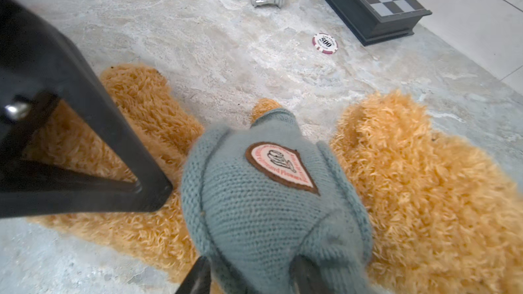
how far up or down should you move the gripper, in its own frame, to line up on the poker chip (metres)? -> up: 0.062 metres
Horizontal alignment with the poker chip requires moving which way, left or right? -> right
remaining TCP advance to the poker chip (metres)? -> approx. 0.303 metres
